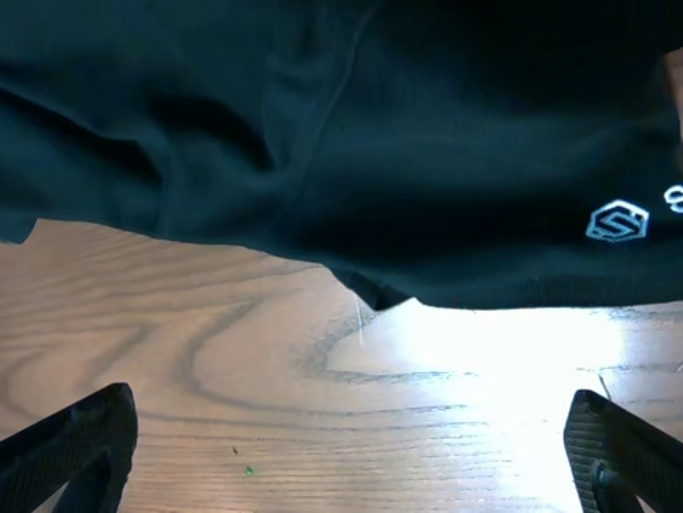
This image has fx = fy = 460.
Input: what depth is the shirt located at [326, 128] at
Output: 7.0 inches
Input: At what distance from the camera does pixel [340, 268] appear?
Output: 7.3 inches
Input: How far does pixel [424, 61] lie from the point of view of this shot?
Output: 6.1 inches
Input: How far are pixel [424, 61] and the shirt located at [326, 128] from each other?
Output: 1.7 inches
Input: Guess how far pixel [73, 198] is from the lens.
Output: 8.3 inches
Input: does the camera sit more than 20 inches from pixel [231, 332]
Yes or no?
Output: no
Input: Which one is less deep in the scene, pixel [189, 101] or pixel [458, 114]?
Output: pixel [458, 114]
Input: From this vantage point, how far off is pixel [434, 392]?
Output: 9.0 inches
